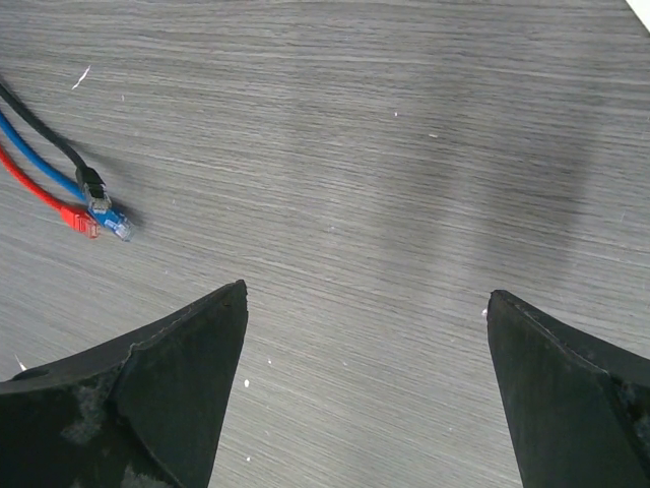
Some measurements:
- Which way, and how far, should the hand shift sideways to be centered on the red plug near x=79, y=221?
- Maybe 0.210 m left.
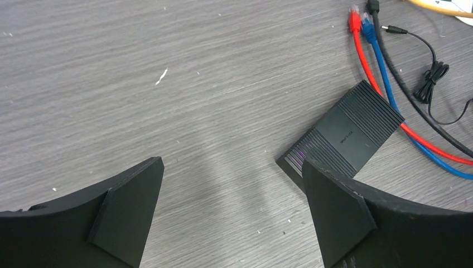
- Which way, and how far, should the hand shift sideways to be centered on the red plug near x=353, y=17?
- Maybe 0.161 m right.
